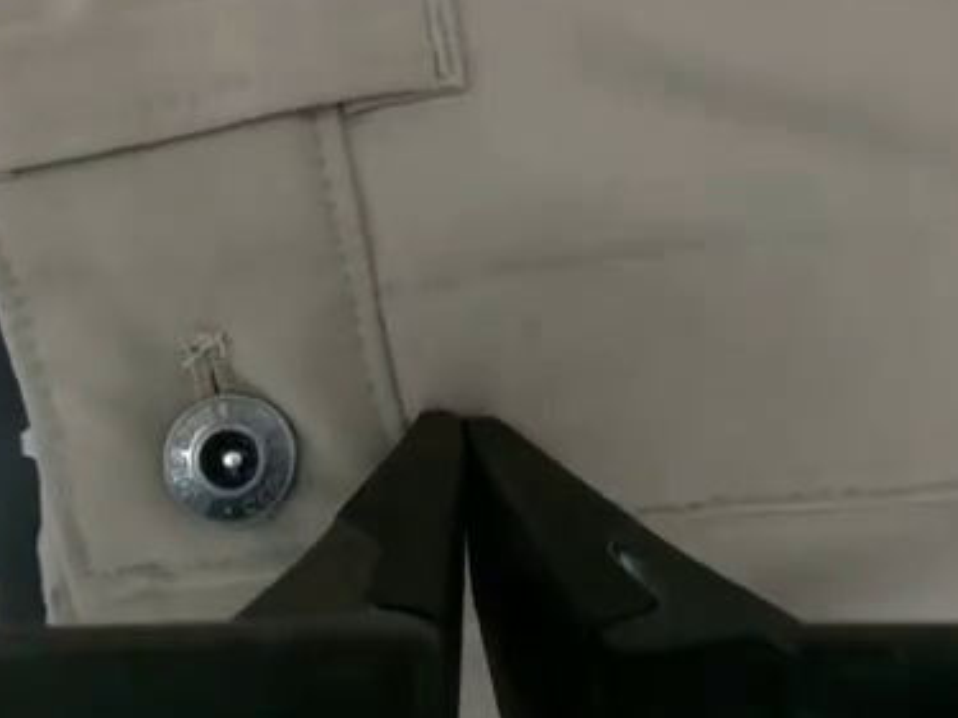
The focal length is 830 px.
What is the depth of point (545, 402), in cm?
11.8
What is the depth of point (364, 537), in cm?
7.2
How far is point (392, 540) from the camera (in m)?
0.071
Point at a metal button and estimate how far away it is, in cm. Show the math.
Location: (233, 448)
Edges: (164, 458), (295, 458)
Apparent size = 295 − 164 = 131 px
Physical size ≈ 1.8 cm
Distance = focal length × physical size / apparent size = 830 × 1.8 / 131 = 11.4 cm
